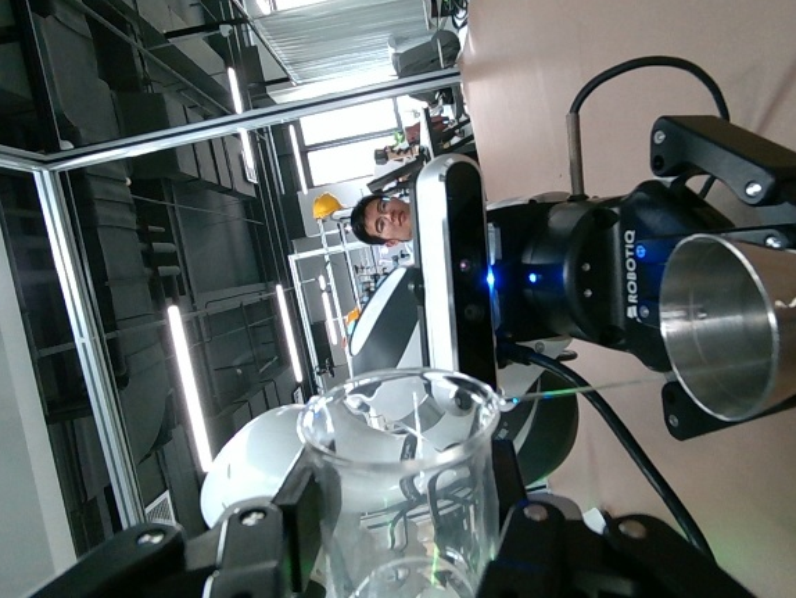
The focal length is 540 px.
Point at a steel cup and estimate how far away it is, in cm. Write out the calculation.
Position in the image: (755, 328)
Edge pixels: (773, 249), (773, 407)
Apparent size = 407 - 249 = 158 px
True size: about 4.0 cm
Distance = focal length * true size / apparent size = 540 * 4.0 / 158 = 13.7 cm
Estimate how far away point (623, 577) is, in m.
0.10
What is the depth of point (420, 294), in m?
0.28
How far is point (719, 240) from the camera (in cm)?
14.1
